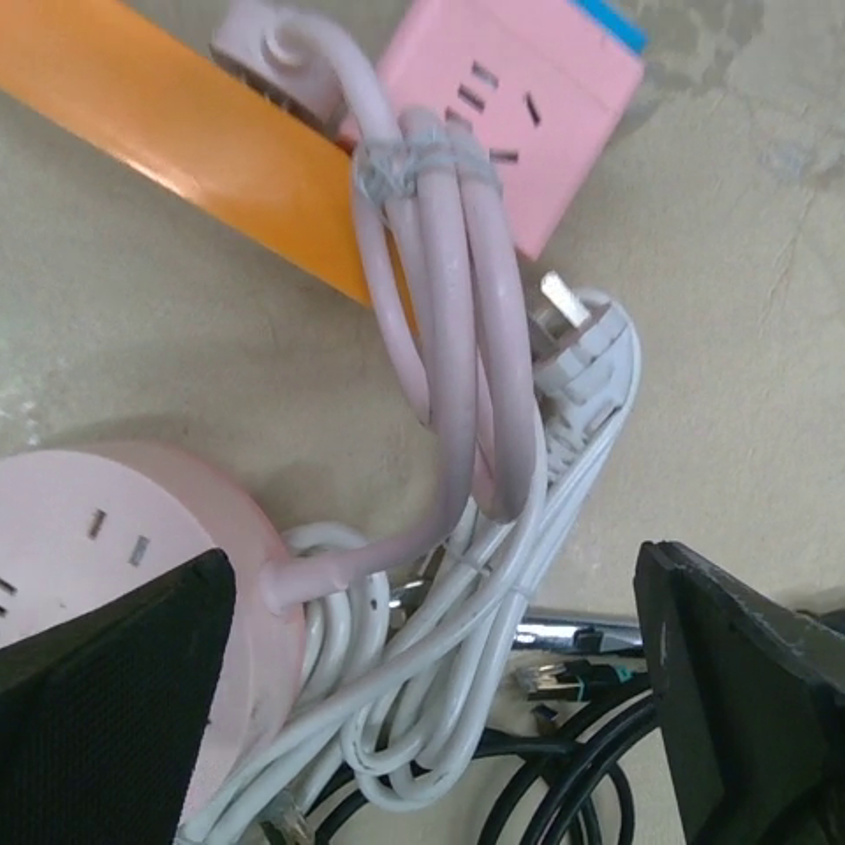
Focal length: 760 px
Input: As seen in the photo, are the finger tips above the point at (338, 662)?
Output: Yes.
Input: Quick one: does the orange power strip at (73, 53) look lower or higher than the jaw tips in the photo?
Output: In the photo, the orange power strip at (73, 53) appears higher than the jaw tips.
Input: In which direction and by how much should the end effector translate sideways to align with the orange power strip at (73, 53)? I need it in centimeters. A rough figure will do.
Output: Around 8 cm left.
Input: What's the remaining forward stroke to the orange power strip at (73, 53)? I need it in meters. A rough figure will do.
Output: I'd say 0.09 m.
